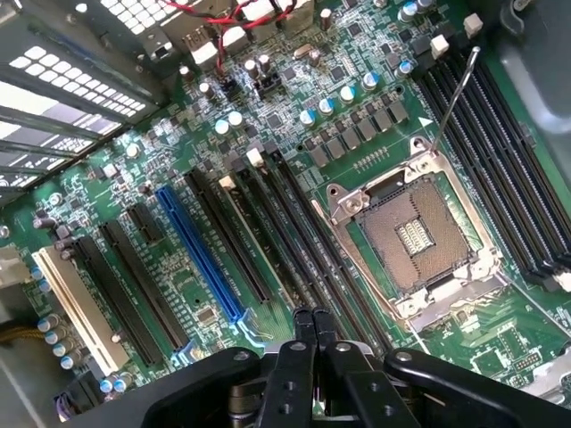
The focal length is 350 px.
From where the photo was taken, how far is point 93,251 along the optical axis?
0.214 m

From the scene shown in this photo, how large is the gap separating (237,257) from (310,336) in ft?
0.297

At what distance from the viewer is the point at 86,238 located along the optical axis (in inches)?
8.39

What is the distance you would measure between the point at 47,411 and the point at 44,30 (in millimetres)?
207

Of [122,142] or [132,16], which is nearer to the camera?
[132,16]

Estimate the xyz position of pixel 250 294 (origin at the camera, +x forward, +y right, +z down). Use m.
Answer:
(0.217, -0.021, 0.047)

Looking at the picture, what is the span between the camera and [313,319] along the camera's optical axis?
0.463ft

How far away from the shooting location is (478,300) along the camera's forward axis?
21.0 cm

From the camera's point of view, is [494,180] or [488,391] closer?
[488,391]

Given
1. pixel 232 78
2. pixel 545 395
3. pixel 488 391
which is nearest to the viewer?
pixel 488 391

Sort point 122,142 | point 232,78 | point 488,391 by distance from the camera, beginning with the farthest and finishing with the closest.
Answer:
1. point 122,142
2. point 232,78
3. point 488,391

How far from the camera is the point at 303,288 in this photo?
21.2 centimetres

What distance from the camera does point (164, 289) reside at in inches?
8.66

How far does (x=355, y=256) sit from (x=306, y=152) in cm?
6.8

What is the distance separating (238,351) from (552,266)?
19.2 centimetres

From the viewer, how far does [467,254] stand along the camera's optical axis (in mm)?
206

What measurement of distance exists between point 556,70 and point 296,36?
137 millimetres

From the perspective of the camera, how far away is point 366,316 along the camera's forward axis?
0.209 meters

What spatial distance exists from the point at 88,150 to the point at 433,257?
218 millimetres

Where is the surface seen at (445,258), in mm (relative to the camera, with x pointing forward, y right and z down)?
(207, 95, 24)

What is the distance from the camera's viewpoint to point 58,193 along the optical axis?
218mm

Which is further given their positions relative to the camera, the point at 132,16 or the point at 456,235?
the point at 456,235

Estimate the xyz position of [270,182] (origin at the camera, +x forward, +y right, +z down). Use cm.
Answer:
(20.5, -0.8, -2.1)
